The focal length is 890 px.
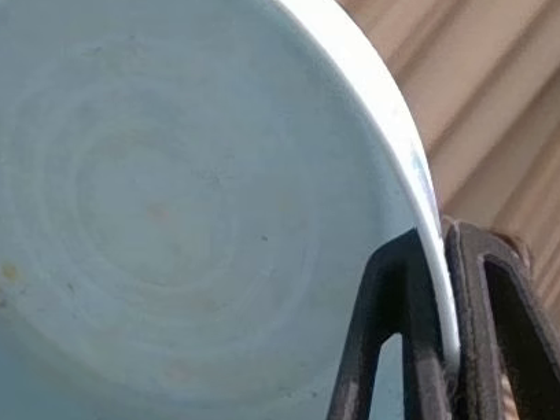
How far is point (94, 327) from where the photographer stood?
20.2cm

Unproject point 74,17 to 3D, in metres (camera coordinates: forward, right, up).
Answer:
(0.171, -0.037, 0.035)

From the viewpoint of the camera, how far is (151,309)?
0.200 meters

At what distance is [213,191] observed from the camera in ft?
0.608

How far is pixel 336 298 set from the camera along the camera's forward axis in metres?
0.182

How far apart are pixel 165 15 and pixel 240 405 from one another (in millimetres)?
86

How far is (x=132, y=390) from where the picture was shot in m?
0.203

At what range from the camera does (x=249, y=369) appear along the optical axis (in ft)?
0.648

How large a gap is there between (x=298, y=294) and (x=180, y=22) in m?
0.060

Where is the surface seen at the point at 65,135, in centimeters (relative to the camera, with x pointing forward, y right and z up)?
(18.6, -4.3, 1.5)

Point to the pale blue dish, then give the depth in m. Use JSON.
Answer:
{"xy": [10, 246], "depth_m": 0.197}

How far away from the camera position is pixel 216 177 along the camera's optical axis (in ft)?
0.602

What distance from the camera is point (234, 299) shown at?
0.637ft

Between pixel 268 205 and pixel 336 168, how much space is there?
20 millimetres

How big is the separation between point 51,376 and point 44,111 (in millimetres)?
60
